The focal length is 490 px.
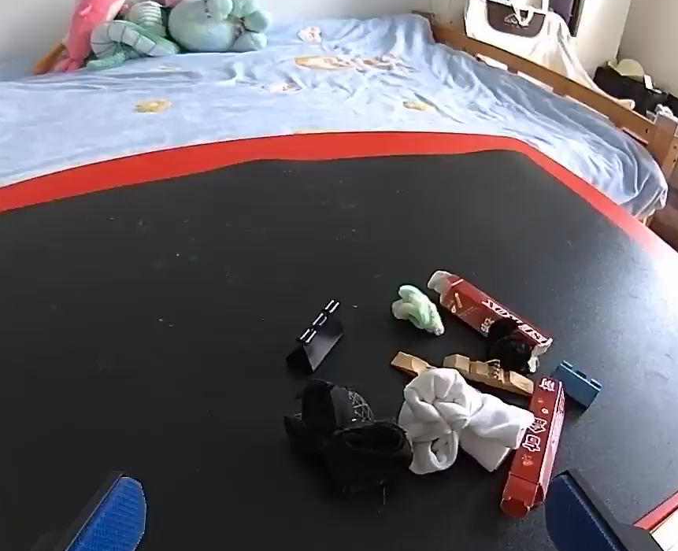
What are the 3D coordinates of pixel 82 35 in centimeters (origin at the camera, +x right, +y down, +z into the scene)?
(-70.8, -69.9, 110.5)

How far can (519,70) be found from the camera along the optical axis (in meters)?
1.271

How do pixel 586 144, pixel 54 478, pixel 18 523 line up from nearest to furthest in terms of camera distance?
pixel 18 523, pixel 54 478, pixel 586 144

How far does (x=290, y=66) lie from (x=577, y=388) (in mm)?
1085

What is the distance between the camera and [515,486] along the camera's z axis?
207 millimetres

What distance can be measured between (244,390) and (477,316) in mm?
159

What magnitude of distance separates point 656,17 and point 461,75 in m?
1.386

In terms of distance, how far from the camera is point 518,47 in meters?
1.590

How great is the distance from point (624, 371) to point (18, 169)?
810 millimetres

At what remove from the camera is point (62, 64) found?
1135mm

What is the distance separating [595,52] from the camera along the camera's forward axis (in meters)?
1.803

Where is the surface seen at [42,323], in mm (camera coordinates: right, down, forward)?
(-202, 26, 285)

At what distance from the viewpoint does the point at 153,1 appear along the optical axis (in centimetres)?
116.5

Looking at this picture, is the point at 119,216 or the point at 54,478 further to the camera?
the point at 119,216

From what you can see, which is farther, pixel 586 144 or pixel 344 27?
pixel 344 27

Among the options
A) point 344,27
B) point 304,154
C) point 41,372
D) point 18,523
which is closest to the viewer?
point 18,523

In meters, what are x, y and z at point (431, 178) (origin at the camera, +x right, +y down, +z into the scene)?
(0.098, -0.105, 0.504)

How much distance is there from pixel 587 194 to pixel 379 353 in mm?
402

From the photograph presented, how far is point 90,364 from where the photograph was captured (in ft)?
0.859

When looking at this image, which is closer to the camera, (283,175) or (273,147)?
(283,175)

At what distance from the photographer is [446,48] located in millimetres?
1450

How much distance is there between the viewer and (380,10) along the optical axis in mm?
1595

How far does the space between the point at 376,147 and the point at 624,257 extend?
11.86 inches
